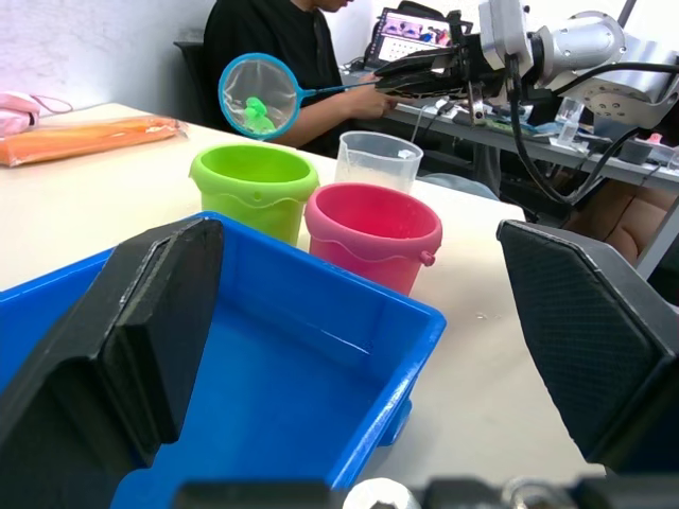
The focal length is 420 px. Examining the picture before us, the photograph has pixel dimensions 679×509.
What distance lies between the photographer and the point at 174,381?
68 mm

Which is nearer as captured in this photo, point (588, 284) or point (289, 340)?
point (588, 284)

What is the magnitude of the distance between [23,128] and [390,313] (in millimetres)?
619

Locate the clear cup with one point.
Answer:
(380,160)

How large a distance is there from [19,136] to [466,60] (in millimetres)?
534

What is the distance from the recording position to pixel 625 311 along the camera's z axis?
6.1 centimetres

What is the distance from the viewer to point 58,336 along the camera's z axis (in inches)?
2.18

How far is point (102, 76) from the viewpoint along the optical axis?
75.5 centimetres

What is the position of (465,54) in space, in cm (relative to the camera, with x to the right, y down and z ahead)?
(11.0, -17.2, 36.0)

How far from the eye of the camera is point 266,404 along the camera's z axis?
0.25 meters

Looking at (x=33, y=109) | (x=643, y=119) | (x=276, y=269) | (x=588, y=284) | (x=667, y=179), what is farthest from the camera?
(x=667, y=179)

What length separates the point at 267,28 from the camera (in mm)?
962

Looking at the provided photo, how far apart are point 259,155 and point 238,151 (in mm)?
21

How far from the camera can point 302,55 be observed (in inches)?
40.18

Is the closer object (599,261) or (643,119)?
(599,261)

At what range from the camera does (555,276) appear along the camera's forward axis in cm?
7.6

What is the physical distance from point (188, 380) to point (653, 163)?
137.0 cm

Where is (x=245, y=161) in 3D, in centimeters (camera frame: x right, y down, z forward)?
(-9.4, -9.2, 41.9)
